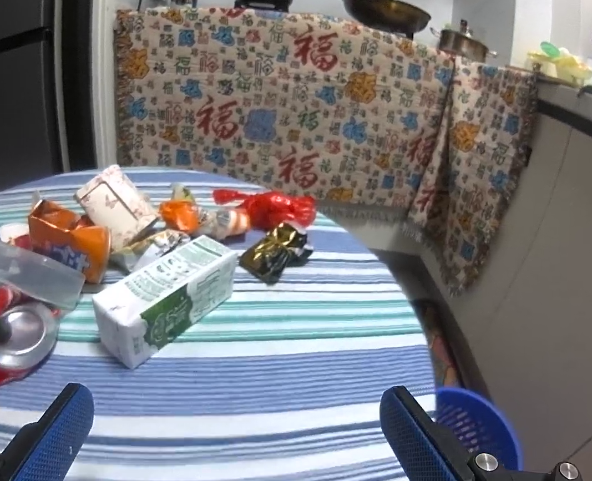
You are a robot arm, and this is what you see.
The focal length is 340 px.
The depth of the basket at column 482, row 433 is 49.0 cm.
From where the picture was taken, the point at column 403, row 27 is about 101.1 cm away.
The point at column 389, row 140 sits 97.6 cm from the camera.
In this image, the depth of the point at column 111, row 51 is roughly 75.1 cm.
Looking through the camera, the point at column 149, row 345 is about 21.3 cm away.
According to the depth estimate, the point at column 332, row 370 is 24.5 cm from the camera.
